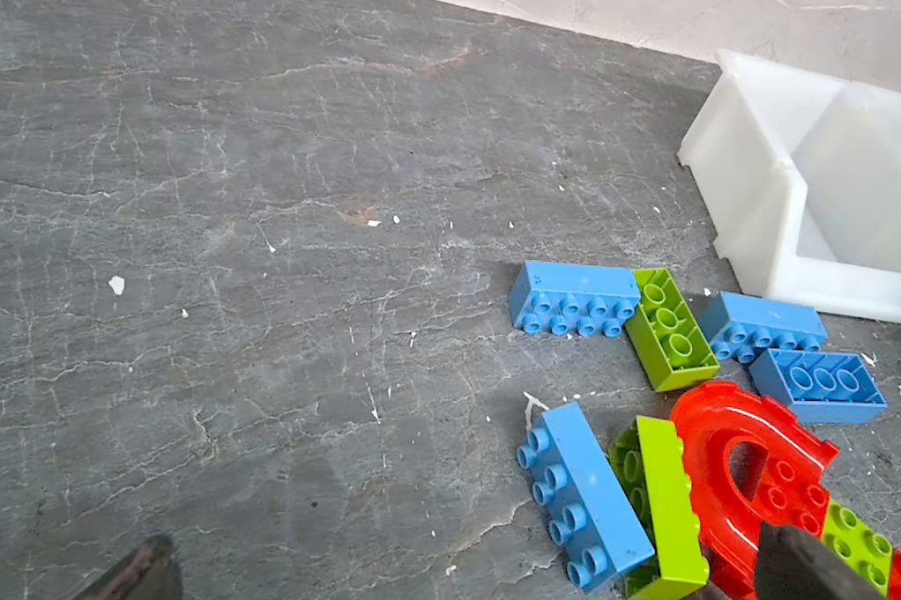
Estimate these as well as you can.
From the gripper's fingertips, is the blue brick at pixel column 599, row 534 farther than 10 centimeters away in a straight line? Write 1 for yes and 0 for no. 1
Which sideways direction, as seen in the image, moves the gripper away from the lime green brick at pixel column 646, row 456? Left
